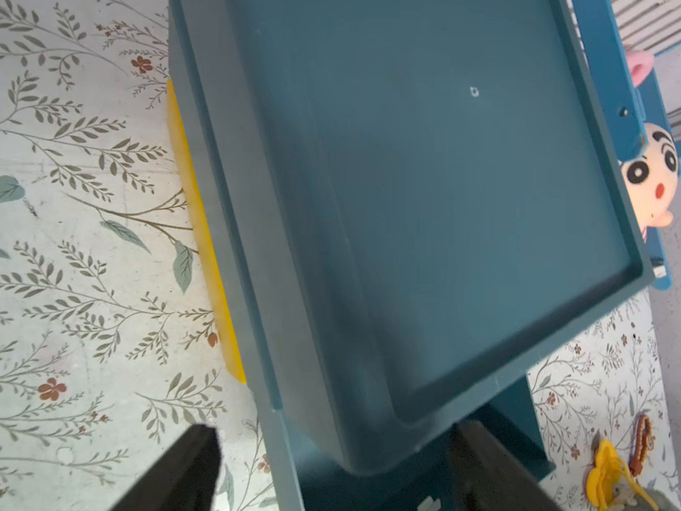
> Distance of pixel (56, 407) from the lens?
Approximately 241 millimetres.
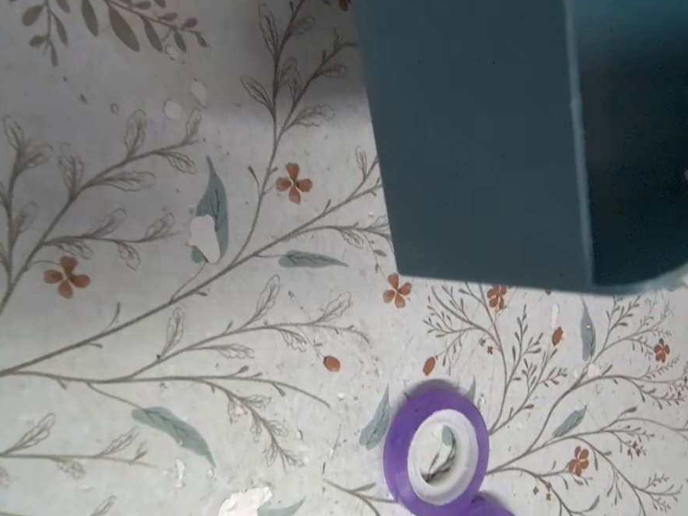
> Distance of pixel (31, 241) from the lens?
Approximately 166 millimetres.
